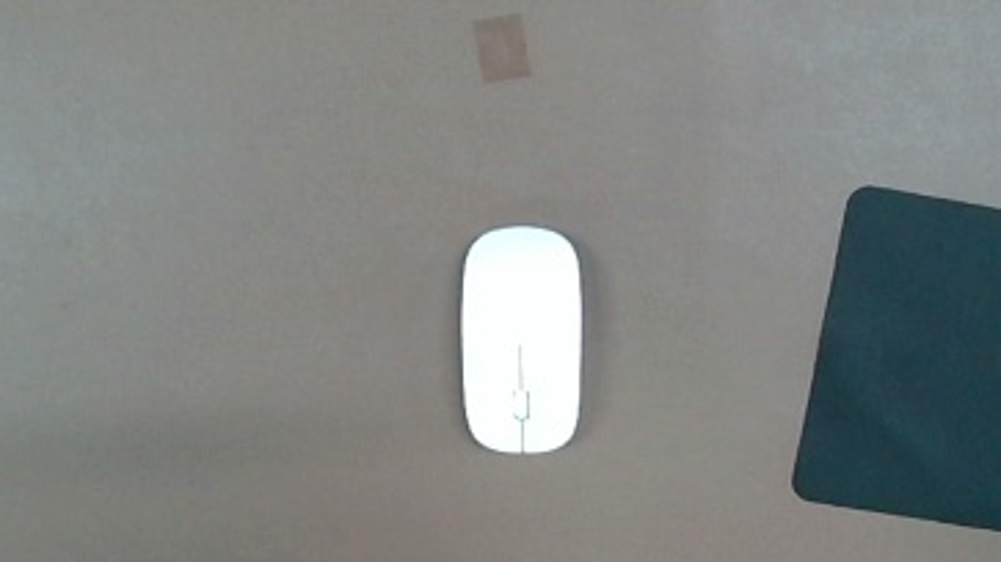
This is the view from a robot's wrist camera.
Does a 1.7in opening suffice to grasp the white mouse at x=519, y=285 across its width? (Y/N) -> N
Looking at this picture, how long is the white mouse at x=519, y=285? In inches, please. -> Around 4in, longest side.
